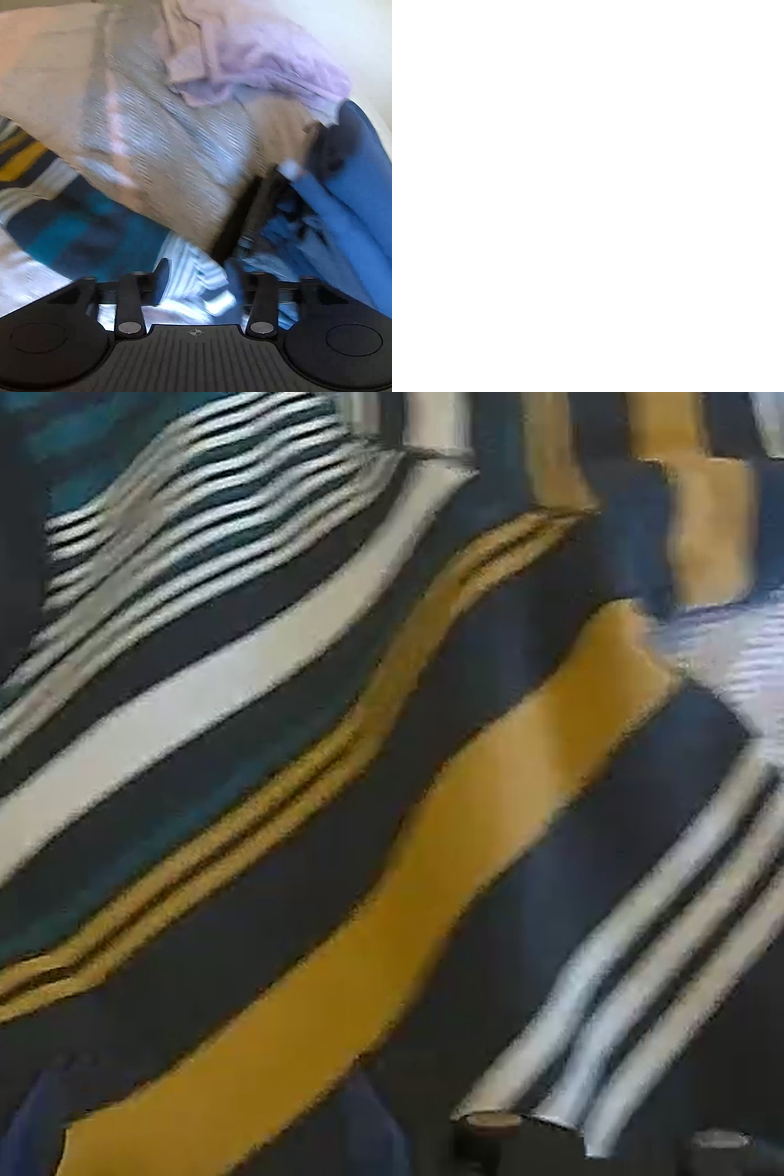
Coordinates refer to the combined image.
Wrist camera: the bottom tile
(1) Could you estimate how far the spot at <259, 941> is from the camera?
Solution: Close to 9.0 in.
(2) Compare the depth of the striped sweater at pixel <90, 800> and the spot at <701, 600>. Which is farther?
Solution: The spot at <701, 600> is more distant.
(3) Between the spot at <686, 951> and the spot at <689, 544>, how much farther out is the latter?
Solution: The spot at <689, 544> sits 3.1 in further back.
(4) Find the distance between the spot at <461, 1059> and the camera.
Solution: It's 8.5 in away.
(5) Give me the range from the camera to the spot at <223, 790>.
Solution: I'd say 9.9 in.
(6) Less than 6.4 in between the lens and the spot at <423, 652>? (Y/N)
Solution: N
